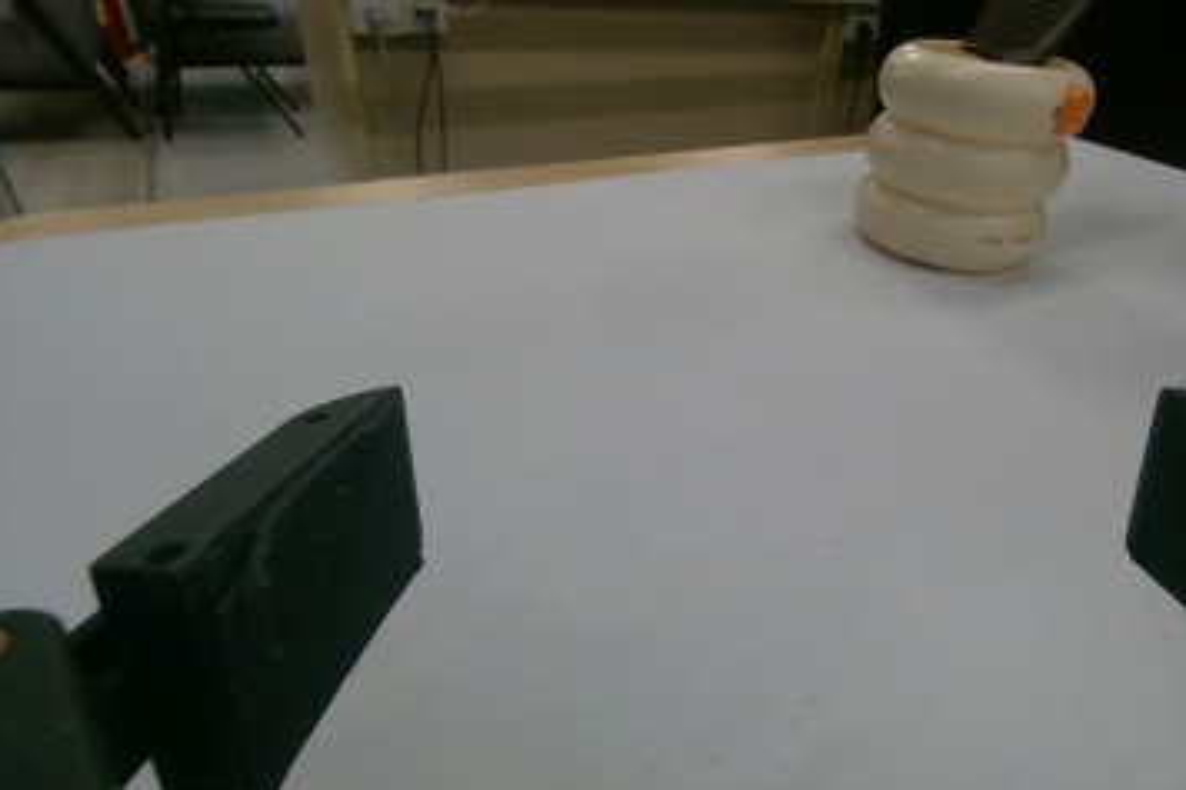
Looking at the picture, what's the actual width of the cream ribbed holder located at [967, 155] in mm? Roughly 97 mm
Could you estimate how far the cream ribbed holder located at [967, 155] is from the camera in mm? Roughly 344 mm
